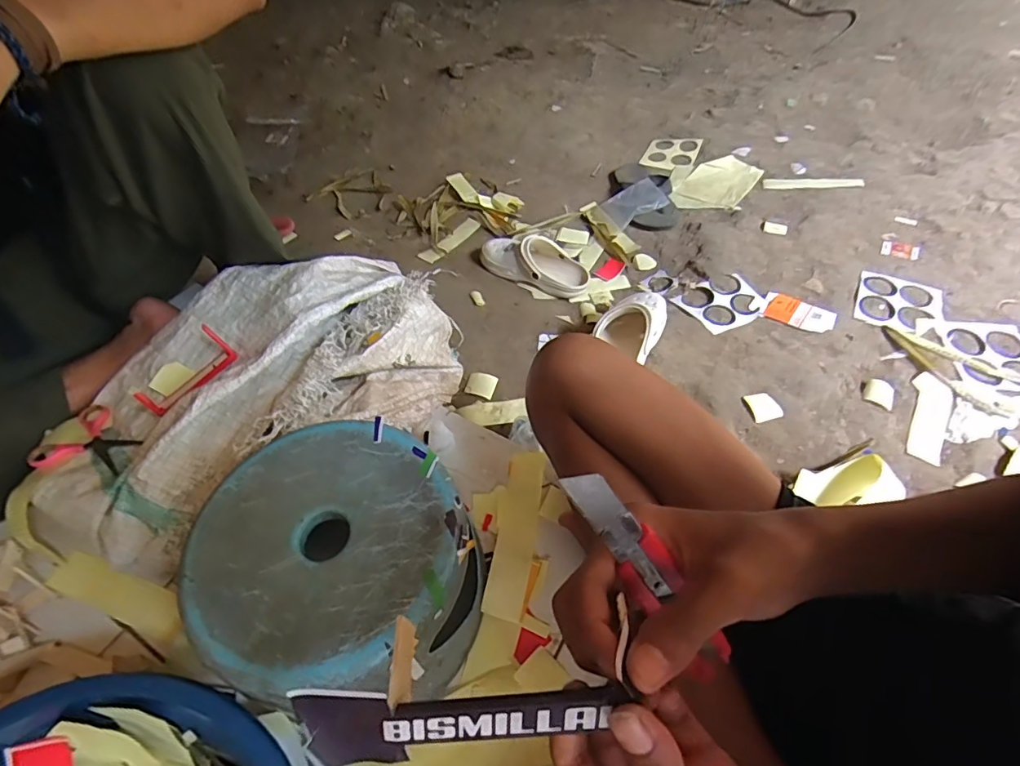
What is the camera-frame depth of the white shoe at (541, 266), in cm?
106.8
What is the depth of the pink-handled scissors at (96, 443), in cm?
61.6
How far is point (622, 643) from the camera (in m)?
0.222
